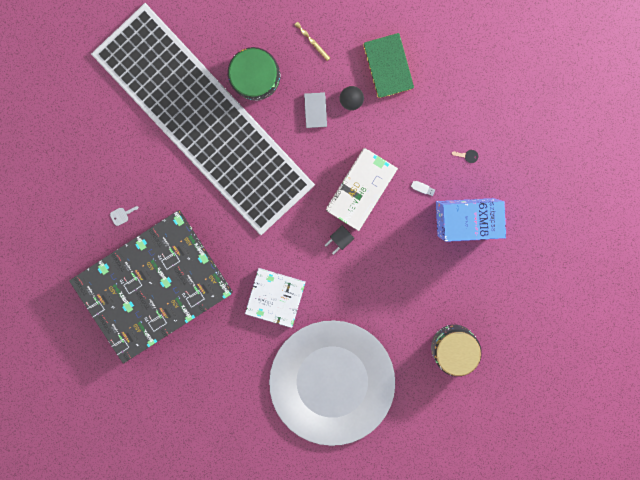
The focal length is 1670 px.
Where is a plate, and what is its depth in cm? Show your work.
Pixel: (332, 383)
Edges: (270, 383), (394, 383)
Span in the image = 394 - 270 = 124 px
Real span ~ 21.9 cm
Depth = focal length * real span / span in the image = 1670 * 21.9 / 124 = 294.9 cm
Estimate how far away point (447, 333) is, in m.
2.872
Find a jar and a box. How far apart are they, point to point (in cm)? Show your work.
Jar: at (254, 73), depth ~ 280.2 cm
Box: at (471, 219), depth ~ 277.2 cm
Offset in the image plane ~ 43.6 cm
Depth offset = 280.2 - 277.2 = 3.0 cm
Total distance = sqrt(offset in the image plane**2 + depth offset**2) = sqrt(43.6**2 + 3.0**2) = 43.7 cm
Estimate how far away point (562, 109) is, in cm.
294.1
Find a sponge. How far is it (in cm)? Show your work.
Pixel: (388, 65)
Edges: (381, 38), (396, 92)
Span in the image = sqrt((396 - 381)**2 + (92 - 38)**2) = 56 px
Real span ~ 9.7 cm
Depth = focal length * real span / span in the image = 1670 * 9.7 / 56 = 289.3 cm
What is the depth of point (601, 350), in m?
2.965
